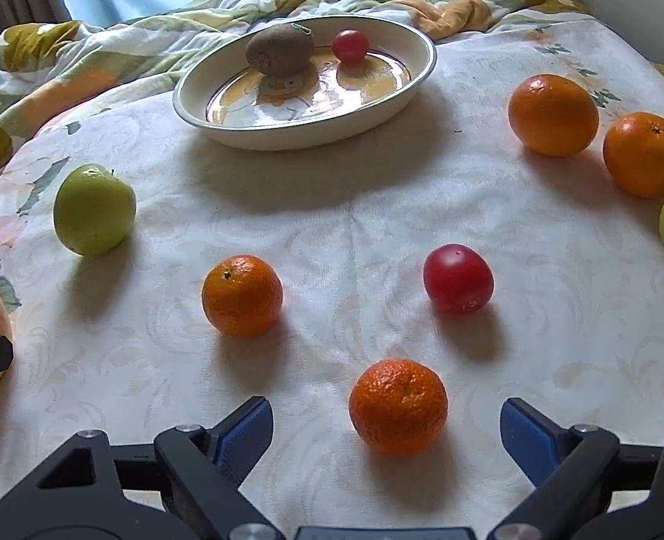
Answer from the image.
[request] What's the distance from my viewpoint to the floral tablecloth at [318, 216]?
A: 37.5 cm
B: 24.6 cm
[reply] B
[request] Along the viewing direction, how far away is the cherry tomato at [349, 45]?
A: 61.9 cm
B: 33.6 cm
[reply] B
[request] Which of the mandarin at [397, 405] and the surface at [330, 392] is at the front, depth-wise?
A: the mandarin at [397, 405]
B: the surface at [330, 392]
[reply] A
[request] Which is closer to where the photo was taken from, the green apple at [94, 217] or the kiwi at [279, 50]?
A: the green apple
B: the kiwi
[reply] A
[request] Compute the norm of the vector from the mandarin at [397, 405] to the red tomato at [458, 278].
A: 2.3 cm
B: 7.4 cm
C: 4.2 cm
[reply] B
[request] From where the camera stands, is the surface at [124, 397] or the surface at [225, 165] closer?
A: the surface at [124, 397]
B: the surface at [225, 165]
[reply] A
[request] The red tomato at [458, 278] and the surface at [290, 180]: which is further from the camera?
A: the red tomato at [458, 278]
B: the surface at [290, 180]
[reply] B
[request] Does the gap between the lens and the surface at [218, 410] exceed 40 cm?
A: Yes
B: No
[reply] B
